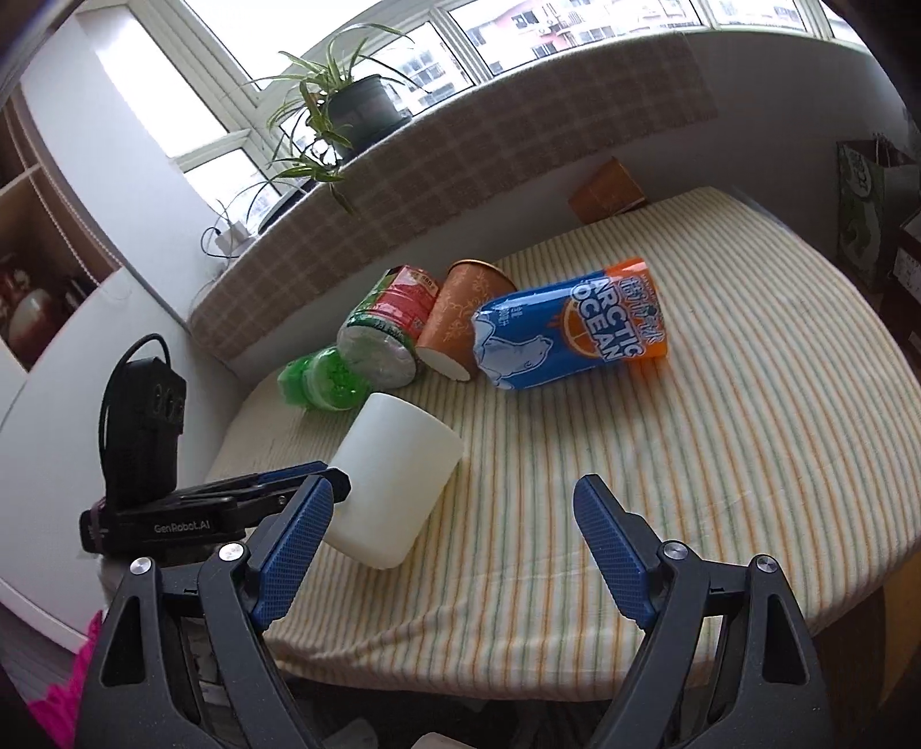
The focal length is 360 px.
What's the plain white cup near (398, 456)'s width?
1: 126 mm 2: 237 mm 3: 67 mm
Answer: 3
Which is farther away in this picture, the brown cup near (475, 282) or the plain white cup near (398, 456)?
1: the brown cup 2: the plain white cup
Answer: 1
